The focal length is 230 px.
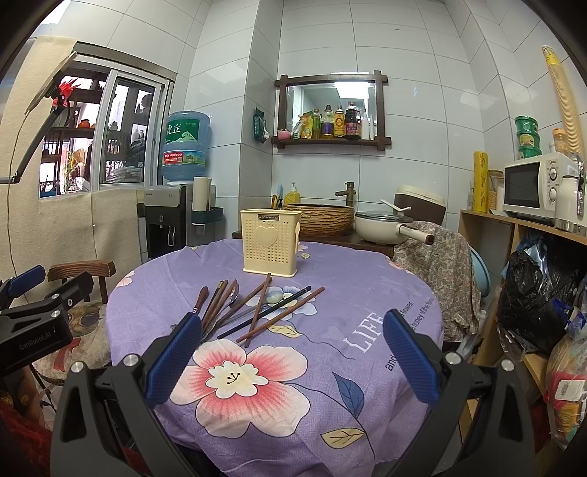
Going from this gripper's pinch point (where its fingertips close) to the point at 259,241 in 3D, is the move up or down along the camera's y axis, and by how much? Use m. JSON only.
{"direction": "up", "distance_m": 0.054}

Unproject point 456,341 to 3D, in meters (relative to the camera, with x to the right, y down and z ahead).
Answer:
(0.787, 0.449, 0.803)

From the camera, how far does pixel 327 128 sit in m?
1.222

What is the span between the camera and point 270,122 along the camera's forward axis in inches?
53.66

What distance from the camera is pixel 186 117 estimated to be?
92.2cm

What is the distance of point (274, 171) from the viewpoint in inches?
58.69

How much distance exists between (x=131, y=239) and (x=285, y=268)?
3.280 ft

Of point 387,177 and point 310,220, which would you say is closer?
point 310,220

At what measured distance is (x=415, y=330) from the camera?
300 millimetres

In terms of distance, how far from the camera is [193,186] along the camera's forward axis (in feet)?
3.225

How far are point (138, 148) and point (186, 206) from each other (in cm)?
57.7

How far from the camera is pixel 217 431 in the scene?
148mm

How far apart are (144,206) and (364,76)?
61.96 inches

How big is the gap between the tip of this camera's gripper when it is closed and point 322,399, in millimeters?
134

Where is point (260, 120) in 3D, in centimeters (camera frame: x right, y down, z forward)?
(-19.2, -74.8, 115.6)

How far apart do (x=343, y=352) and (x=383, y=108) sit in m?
1.426

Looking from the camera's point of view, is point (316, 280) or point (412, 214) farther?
point (412, 214)

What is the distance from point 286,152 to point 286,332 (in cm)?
136.6

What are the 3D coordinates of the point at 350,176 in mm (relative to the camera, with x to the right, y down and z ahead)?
(358, -454, 1335)

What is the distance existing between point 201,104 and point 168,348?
1.516m

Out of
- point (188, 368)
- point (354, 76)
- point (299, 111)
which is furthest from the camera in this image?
point (299, 111)

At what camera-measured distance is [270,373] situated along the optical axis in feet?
0.745

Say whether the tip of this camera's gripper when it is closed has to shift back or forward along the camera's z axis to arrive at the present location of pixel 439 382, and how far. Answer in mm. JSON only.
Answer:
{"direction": "back", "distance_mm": 72}

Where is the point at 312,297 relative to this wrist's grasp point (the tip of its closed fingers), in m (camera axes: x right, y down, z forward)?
(0.035, 0.057, 0.299)

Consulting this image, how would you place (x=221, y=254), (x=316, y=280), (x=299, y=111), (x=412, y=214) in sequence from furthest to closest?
(x=299, y=111), (x=412, y=214), (x=221, y=254), (x=316, y=280)

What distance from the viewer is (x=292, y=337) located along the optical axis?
29.8cm

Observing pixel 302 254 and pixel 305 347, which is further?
pixel 302 254
